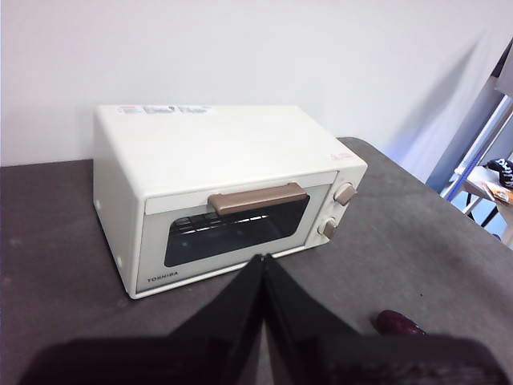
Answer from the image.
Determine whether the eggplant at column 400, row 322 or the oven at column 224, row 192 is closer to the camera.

The oven.

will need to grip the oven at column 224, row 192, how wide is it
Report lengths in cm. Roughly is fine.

27 cm wide.

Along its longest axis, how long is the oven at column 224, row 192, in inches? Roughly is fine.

My estimate is 16 in.

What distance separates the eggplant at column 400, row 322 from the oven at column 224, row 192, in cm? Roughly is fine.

That's roughly 34 cm.

